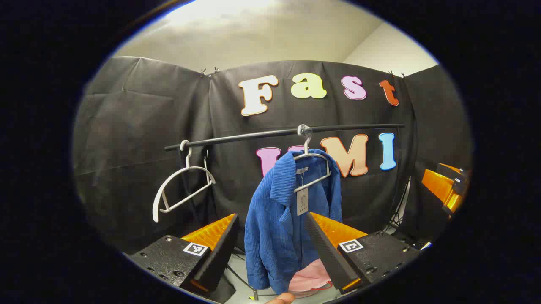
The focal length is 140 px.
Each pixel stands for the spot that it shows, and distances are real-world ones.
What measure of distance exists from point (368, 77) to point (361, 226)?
124.0 centimetres

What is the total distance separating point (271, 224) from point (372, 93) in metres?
1.085

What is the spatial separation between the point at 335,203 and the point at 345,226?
36.1 centimetres

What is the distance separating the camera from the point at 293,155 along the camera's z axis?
0.318 metres

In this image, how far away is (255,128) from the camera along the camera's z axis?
2.664ft

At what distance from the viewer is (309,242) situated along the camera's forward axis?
1.117ft

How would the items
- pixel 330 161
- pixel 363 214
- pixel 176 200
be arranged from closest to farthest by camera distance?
pixel 330 161, pixel 176 200, pixel 363 214

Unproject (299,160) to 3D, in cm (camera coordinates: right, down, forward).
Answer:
(7.3, 1.7, 34.3)

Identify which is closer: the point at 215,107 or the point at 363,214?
the point at 363,214

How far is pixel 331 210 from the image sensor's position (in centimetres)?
40.2

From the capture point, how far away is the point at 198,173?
2.316 ft

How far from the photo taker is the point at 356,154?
676 mm

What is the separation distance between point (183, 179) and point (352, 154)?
0.807 meters

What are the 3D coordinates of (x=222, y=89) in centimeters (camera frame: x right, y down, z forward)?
(-37.6, -56.9, 88.7)

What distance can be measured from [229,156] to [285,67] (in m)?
0.838

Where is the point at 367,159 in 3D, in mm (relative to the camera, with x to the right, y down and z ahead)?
(598, 34, 677)

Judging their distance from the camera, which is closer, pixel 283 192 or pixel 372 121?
pixel 283 192

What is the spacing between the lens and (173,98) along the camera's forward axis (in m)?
0.603

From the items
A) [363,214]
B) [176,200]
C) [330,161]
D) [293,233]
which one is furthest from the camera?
[363,214]

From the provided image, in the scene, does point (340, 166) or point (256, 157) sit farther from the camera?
point (256, 157)

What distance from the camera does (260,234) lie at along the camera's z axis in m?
0.228

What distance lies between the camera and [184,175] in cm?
33.5

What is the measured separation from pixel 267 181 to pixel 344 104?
2.579 ft
